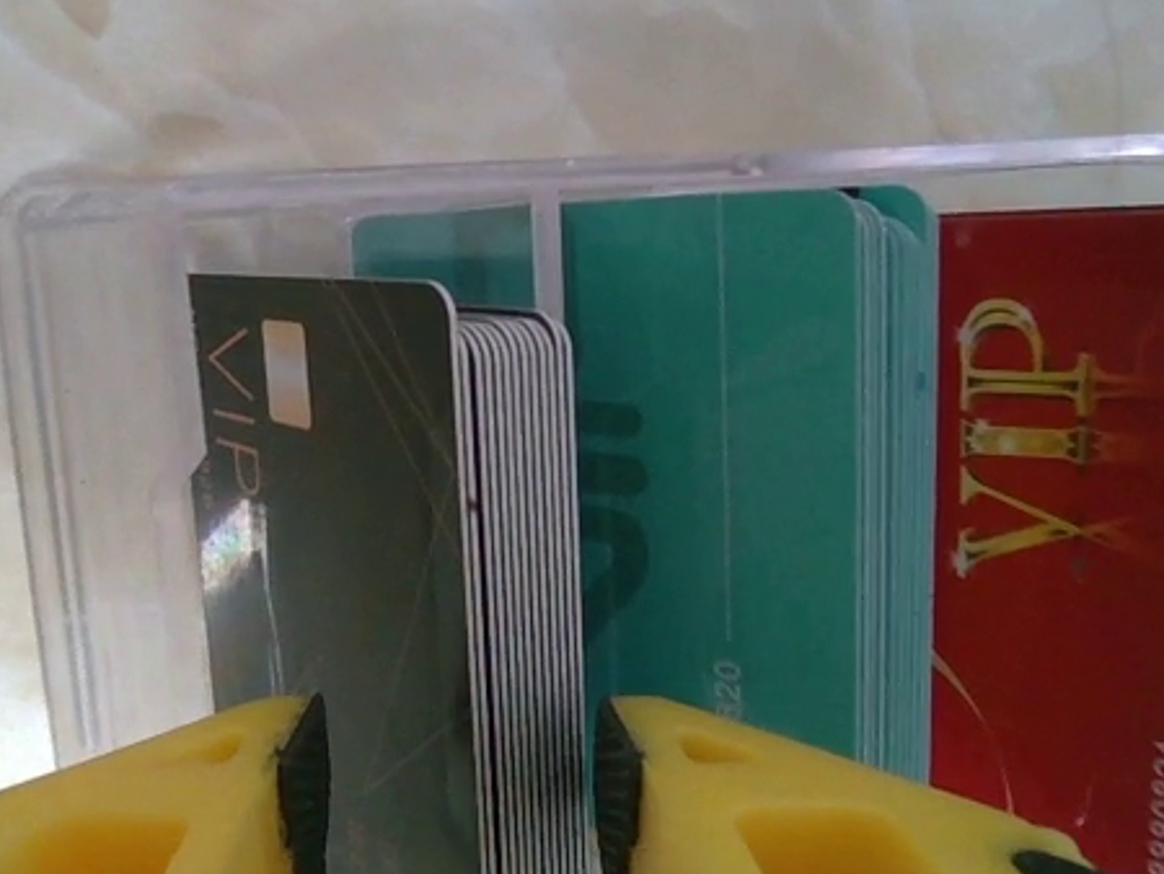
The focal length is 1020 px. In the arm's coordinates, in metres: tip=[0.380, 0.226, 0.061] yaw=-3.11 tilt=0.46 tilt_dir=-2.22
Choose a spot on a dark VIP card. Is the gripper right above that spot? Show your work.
Dark VIP card: pixel (329, 482)
Spot straight below the gripper: (465, 747)
Gap right in the image: about -0.010 m
Gap up in the image: about 0.023 m
Image right, in the arm's axes = (cos(yaw), sin(yaw)) = (cos(-3.11), sin(-3.11)) = (-1.000, -0.032)
Image up, in the arm's axes = (-sin(yaw), cos(yaw)) = (0.032, -1.000)
Move = gap right * image right + gap up * image up = -0.010 * (-1.000, -0.032) + 0.023 * (0.032, -1.000) = (0.011, -0.023) m
Target = tip + move = (0.380, 0.226) + (0.011, -0.023) = (0.391, 0.203) m
Distance to move = sqrt(0.011^2 + (-0.023)^2) = 0.025 m
Lined up (within 0.02 m)? 0.025 >= 0.02, so no
